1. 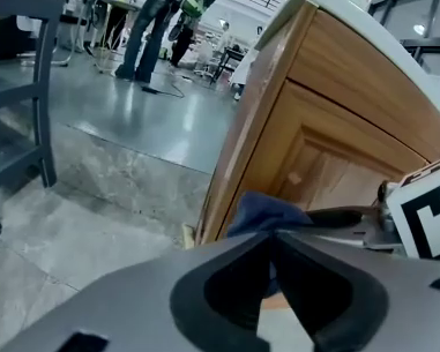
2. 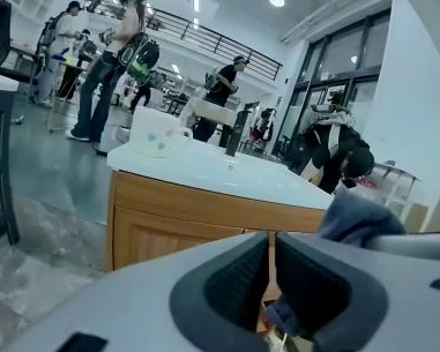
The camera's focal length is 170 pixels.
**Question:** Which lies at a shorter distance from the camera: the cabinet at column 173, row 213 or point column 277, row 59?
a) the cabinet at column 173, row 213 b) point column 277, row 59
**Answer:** a) the cabinet at column 173, row 213

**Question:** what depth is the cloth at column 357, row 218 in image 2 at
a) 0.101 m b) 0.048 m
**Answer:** a) 0.101 m

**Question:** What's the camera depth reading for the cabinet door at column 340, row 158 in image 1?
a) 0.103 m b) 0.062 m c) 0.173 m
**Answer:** c) 0.173 m

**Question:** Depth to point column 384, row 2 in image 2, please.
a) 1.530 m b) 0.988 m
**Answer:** a) 1.530 m

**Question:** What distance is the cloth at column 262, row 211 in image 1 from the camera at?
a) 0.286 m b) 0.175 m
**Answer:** b) 0.175 m

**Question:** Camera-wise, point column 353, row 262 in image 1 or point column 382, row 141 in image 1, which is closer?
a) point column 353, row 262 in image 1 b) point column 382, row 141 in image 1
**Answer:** a) point column 353, row 262 in image 1

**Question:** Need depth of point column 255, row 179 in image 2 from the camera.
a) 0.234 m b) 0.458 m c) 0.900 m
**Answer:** b) 0.458 m

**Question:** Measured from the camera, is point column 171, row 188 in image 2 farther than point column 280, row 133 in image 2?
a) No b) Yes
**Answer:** a) No

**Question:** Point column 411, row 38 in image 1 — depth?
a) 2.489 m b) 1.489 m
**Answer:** b) 1.489 m

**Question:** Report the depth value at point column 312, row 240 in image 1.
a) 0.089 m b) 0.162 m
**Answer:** a) 0.089 m

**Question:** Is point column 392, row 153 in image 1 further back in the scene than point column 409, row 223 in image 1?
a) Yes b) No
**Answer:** a) Yes

